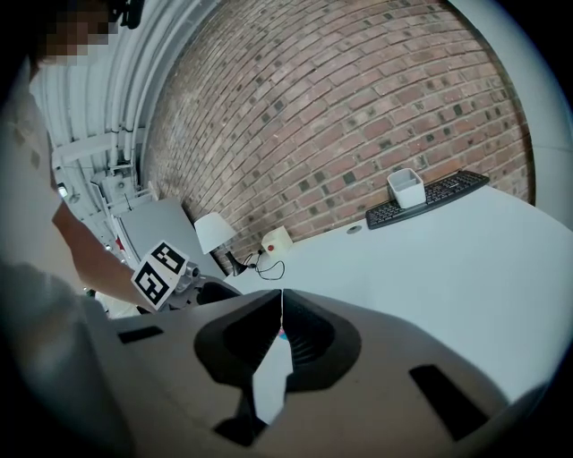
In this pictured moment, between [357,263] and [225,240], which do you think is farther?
[225,240]

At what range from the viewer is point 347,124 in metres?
0.400

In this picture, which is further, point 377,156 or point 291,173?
point 291,173

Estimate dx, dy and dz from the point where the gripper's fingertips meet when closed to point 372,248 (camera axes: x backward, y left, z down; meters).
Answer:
(-0.215, -0.235, 0.009)

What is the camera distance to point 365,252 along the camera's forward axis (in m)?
0.322

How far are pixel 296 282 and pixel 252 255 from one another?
0.569m

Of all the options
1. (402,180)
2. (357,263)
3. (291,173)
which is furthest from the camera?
(291,173)

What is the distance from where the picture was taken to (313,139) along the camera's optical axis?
47.3 cm

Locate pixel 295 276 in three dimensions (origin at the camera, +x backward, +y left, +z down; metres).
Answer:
(-0.411, -0.029, 0.164)

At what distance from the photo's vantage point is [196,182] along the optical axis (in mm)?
884

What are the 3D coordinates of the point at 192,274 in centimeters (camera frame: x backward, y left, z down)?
(-20.3, 16.4, 8.7)

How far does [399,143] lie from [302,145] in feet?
1.206

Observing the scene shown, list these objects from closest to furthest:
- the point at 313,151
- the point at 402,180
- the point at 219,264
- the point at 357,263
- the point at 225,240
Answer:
the point at 357,263
the point at 402,180
the point at 313,151
the point at 225,240
the point at 219,264

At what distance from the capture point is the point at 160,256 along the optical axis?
0.160 m

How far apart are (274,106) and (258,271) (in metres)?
0.738

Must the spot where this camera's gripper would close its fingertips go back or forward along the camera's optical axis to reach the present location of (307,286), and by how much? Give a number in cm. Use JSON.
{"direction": "forward", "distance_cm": 22.9}

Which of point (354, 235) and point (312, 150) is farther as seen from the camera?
point (312, 150)

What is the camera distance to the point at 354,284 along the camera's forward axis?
0.254 m

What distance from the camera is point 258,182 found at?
0.663 m

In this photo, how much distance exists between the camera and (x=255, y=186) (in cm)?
67.9

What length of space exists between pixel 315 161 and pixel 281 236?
0.370m

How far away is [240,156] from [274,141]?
213 mm

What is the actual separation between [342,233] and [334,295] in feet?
0.974

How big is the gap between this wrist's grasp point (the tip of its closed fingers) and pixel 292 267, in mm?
383

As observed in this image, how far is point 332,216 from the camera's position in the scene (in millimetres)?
573

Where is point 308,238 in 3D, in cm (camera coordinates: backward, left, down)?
(-67.1, -11.3, 6.8)

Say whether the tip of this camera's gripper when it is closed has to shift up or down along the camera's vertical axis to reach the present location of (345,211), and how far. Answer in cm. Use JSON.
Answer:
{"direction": "up", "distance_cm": 10.9}
